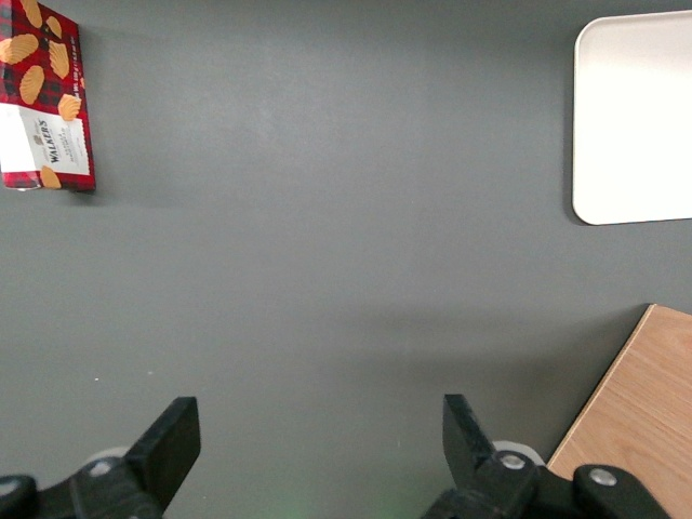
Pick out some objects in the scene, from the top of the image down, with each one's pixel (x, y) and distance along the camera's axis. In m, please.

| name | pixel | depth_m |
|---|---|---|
| white plastic tray | [633, 94] | 0.557 |
| red cookie box | [45, 133] | 0.509 |
| brown wooden board | [638, 420] | 0.524 |

